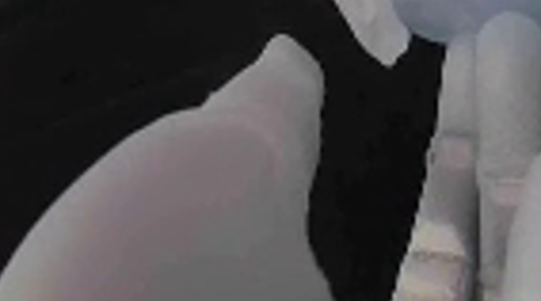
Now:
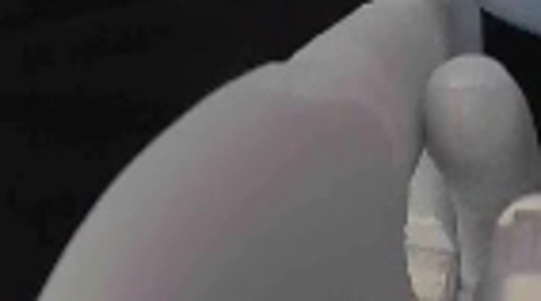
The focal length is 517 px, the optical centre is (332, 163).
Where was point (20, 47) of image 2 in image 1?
[48, 142]
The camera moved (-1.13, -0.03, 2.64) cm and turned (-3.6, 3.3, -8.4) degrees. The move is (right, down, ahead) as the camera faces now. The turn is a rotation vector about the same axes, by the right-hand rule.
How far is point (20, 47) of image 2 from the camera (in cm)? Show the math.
In image 1: (48, 142)
Lens distortion: too large to triangulate
Depth ≈ 83.6 cm
